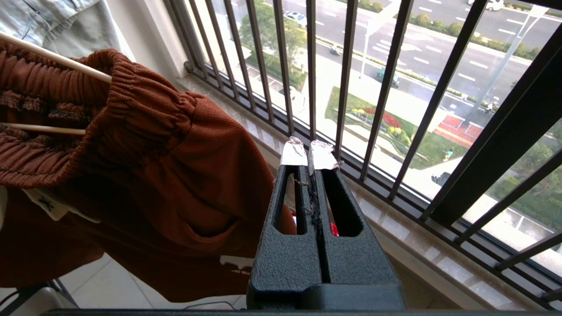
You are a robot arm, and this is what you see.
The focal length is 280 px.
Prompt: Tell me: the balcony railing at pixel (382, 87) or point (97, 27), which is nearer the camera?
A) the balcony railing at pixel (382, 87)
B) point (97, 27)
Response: B) point (97, 27)

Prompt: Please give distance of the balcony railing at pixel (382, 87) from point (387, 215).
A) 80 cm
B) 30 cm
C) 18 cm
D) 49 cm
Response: D) 49 cm

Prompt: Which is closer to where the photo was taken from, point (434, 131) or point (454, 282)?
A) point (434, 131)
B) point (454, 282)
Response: A) point (434, 131)

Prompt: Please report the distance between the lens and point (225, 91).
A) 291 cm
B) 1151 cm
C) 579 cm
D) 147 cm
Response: D) 147 cm

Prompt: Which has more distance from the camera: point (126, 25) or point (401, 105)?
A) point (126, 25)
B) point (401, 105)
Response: A) point (126, 25)

